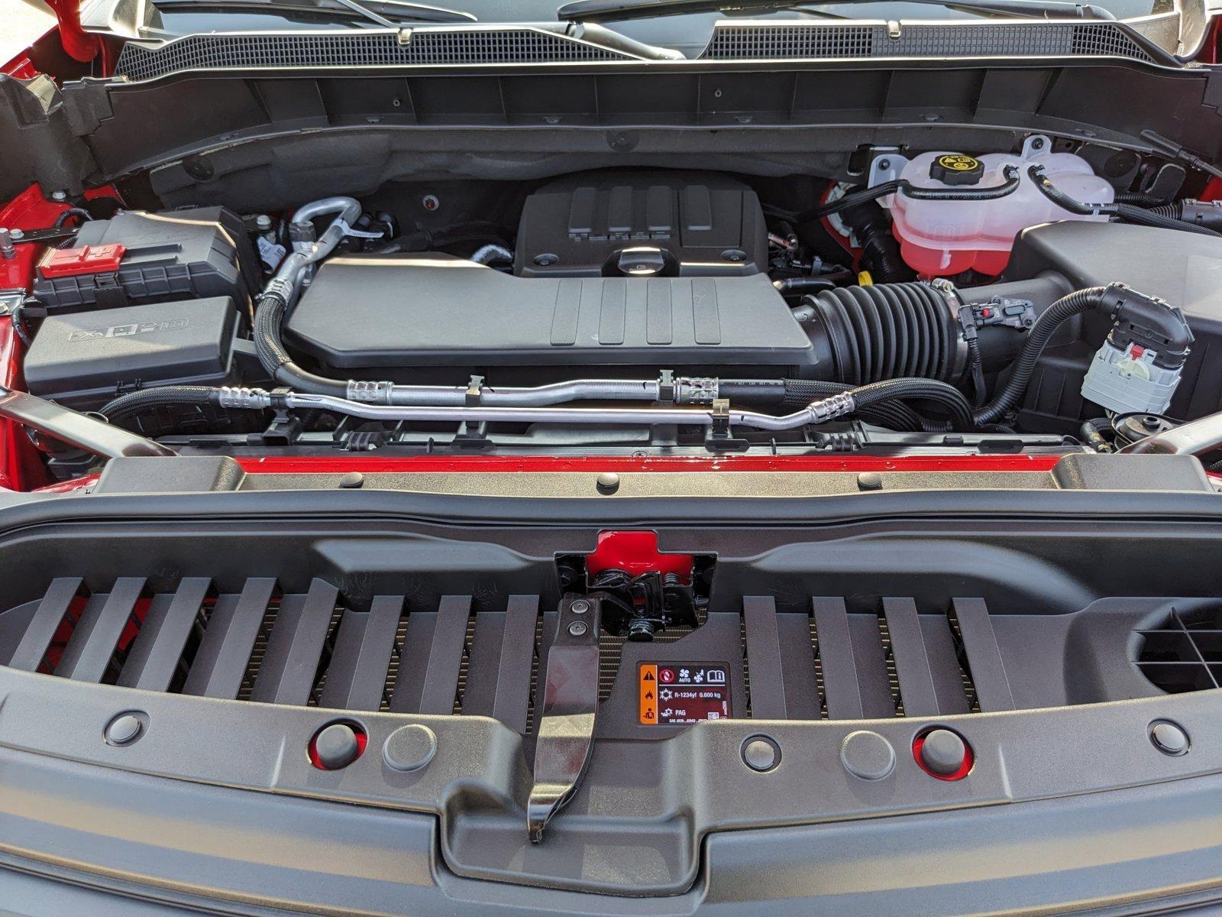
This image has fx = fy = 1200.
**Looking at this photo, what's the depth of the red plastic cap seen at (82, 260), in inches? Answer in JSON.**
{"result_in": 53.4}

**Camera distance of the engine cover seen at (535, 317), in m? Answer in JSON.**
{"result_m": 1.287}

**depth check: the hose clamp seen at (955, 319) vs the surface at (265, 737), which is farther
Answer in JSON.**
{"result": "hose clamp seen at (955, 319)"}

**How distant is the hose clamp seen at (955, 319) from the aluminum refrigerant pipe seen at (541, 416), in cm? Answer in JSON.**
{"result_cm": 48.9}

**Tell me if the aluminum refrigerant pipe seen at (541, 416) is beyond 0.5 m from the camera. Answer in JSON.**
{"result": true}

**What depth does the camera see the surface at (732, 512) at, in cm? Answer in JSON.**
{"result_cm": 97.0}

